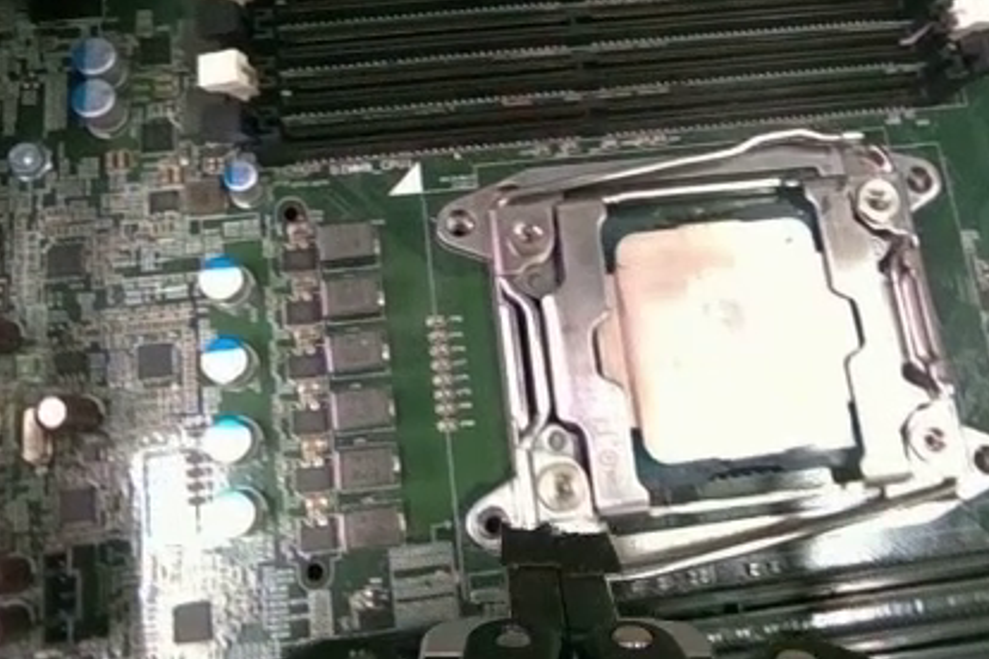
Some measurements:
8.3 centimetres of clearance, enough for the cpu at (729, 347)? yes
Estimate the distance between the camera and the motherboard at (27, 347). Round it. 18 centimetres
